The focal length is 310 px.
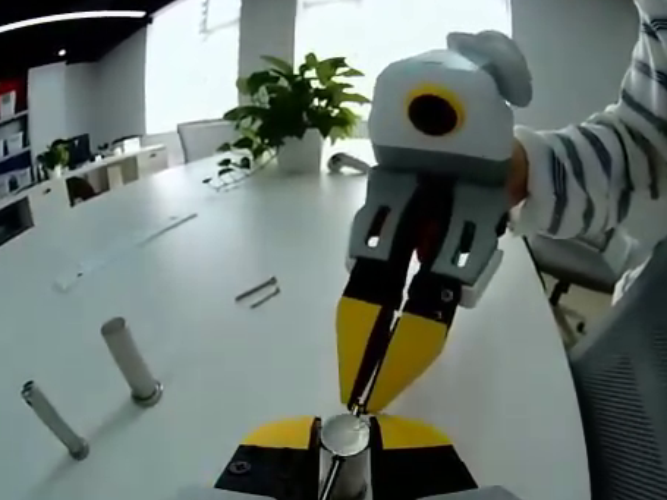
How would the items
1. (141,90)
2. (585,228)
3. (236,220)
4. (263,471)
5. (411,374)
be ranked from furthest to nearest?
1. (141,90)
2. (236,220)
3. (585,228)
4. (411,374)
5. (263,471)

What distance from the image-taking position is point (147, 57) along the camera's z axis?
2.999 metres

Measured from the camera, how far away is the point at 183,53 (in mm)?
2804

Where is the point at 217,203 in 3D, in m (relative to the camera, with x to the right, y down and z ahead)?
(-0.236, -0.099, 0.604)

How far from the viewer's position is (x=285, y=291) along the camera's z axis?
311mm

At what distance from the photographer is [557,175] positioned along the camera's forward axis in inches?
7.61

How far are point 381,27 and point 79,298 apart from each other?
2597mm

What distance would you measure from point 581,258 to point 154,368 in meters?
1.550

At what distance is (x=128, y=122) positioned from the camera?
3.495 meters

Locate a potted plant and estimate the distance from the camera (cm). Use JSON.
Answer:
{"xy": [292, 103], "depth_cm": 78.0}

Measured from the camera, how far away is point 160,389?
0.184 metres

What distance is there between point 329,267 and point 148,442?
261 mm

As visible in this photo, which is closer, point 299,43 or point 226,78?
point 299,43

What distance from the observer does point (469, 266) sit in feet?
0.442

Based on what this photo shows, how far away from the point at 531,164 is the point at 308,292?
9.21 inches

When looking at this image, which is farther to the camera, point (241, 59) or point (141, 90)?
point (141, 90)

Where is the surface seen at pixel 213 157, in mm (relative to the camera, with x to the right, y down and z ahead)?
(-538, -425, 1292)

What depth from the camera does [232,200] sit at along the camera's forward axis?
2.041ft
